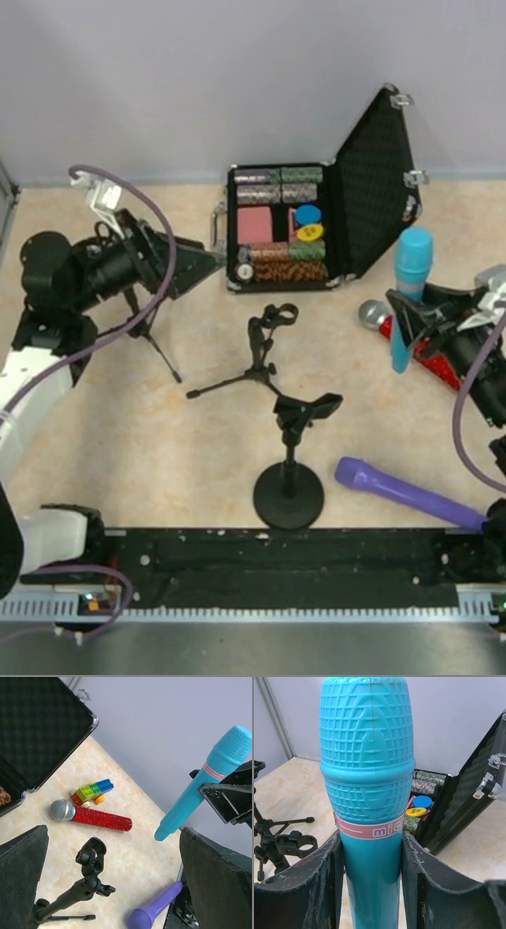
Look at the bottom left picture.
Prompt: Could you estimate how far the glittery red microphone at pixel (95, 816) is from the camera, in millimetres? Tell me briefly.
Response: Roughly 553 millimeters.

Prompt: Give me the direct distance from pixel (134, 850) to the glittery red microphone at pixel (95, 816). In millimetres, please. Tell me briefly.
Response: About 158 millimeters, straight-line.

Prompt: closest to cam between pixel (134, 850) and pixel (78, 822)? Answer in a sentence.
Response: Pixel (78, 822) is the nearer one.

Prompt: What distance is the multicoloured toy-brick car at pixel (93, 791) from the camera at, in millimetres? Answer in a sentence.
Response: It's 581 millimeters away.

